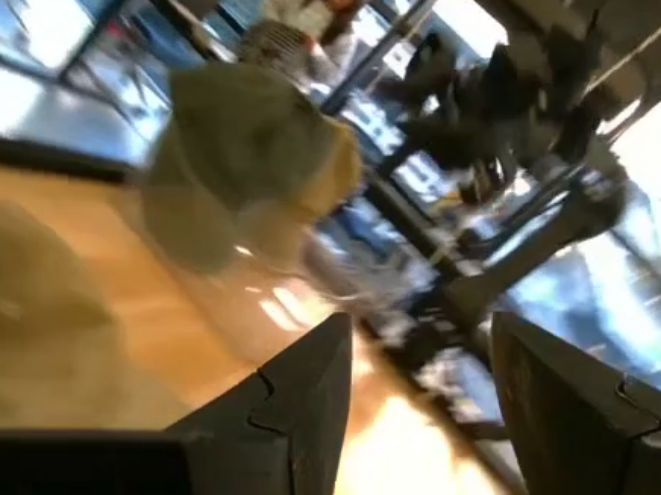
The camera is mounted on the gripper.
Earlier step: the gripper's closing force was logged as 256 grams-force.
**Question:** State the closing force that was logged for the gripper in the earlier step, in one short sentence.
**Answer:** The logged closing force was 256 grams-force.

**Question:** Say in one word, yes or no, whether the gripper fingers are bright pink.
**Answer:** No

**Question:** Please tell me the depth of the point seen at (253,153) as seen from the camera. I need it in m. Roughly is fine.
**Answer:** 0.47 m

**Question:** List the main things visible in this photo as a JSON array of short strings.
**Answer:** ["two dark gripper fingers", "olive and tan fabric-like item", "light wooden-looking surface", "dark bars", "blurry dark machinery-like shapes"]

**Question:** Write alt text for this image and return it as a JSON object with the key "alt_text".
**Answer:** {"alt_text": "Blurry, tilted view past two dark gripper fingers toward an olive and tan fabric-like item on a shiny light-brown surface, with dark equipment in the background."}

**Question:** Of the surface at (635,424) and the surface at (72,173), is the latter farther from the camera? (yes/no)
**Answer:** Yes

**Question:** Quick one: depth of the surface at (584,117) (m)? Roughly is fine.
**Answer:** 0.49 m

